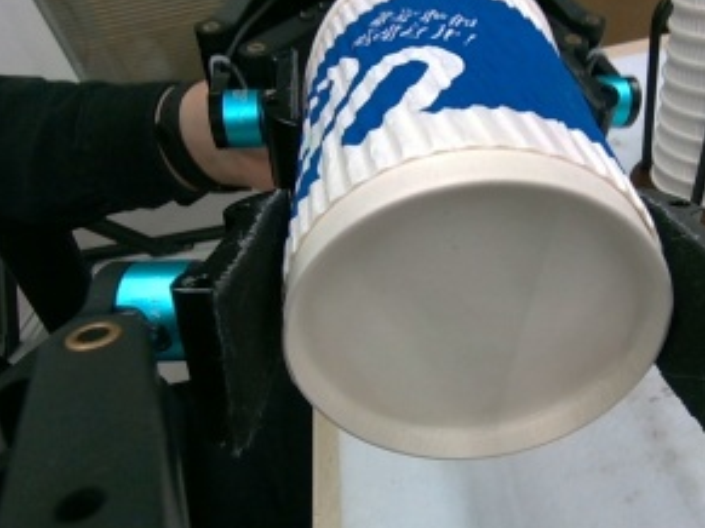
The camera is separated from point (495,165) by 65 mm.
The camera is separated from the bottom disc near (478,328) by 78 mm.
The camera is separated from point (645,243) by 69 mm.
The camera is separated from point (621,359) by 82 mm.
The camera is separated from point (422,10) by 94 mm.
The camera is separated from point (396,410) by 88 mm.
Looking through the camera, point (577,475) is about 218 mm away.
The estimated distance from the bottom disc near (478,328) to point (396,410) is 21 mm.
